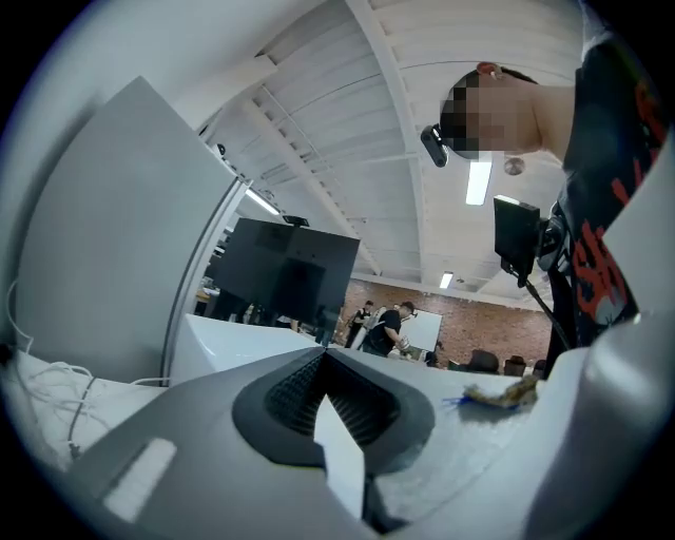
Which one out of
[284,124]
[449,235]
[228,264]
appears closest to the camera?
[228,264]

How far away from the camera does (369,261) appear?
4.290 m

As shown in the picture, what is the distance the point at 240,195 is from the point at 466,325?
5.163 meters

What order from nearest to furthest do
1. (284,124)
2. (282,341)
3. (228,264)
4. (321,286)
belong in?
(282,341), (321,286), (228,264), (284,124)

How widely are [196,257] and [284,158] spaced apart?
6.495 ft

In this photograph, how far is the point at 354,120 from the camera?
1.258 metres

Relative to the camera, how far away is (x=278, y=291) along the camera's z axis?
44.76 inches

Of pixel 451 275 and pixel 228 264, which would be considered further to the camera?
pixel 451 275

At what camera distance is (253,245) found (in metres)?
1.268

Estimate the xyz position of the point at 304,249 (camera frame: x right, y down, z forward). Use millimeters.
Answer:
(-273, -146, 1195)

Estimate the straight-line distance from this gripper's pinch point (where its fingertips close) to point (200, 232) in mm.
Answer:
564

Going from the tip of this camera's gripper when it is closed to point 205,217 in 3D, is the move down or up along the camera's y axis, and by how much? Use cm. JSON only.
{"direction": "up", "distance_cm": 21.6}

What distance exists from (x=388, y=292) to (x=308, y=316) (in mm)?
4134

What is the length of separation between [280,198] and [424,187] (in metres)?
2.686

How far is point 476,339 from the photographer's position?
325.1cm

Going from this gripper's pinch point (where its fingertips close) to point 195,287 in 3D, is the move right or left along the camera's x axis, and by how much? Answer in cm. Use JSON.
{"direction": "left", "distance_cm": 47.1}

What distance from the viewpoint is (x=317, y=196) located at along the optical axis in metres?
2.380

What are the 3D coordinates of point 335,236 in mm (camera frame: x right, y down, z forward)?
(-31, -241, 1191)

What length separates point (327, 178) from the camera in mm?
2196

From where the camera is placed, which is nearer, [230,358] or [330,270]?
[230,358]

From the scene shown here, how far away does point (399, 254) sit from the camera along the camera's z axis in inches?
147.48

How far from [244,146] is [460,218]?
344.1 cm

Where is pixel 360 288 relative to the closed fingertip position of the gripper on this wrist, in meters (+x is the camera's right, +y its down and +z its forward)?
(0.660, 0.609, 5.092)

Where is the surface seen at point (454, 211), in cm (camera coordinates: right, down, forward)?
(162.6, -81.5, 191.7)

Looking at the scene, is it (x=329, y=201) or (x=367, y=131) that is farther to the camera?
(x=329, y=201)

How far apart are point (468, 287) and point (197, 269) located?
5.295 metres

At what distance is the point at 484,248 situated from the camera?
2.285m
